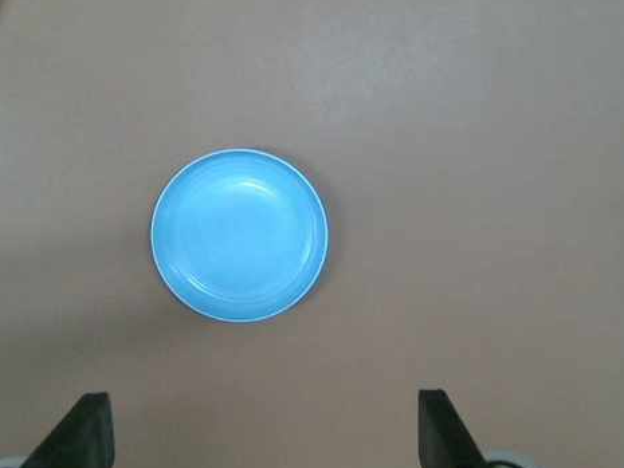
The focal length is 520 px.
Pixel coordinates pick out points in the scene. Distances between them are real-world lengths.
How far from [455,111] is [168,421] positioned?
1.665 ft

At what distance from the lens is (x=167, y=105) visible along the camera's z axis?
574mm

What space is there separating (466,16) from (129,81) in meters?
0.384

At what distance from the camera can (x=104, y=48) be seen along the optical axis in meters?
0.559

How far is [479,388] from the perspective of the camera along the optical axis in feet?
2.163

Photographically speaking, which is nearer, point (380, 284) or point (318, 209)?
point (318, 209)

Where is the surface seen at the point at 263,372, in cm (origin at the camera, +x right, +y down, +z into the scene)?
(-5.9, 16.8, 64.0)

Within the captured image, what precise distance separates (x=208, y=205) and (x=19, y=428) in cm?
36.5

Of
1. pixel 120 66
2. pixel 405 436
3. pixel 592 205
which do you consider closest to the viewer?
pixel 120 66

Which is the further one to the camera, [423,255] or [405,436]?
[405,436]

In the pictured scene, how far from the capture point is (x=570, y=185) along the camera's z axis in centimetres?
61.6

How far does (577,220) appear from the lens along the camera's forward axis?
2.048 feet

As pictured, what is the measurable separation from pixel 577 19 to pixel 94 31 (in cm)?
54.2

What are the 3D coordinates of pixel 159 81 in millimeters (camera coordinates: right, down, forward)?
(-171, -171, 569)

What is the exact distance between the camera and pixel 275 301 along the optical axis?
60.7 cm

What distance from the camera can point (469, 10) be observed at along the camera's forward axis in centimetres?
57.2

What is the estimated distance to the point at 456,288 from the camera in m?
0.633

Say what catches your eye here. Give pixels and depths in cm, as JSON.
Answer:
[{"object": "blue plate", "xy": [239, 235], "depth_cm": 60.1}]
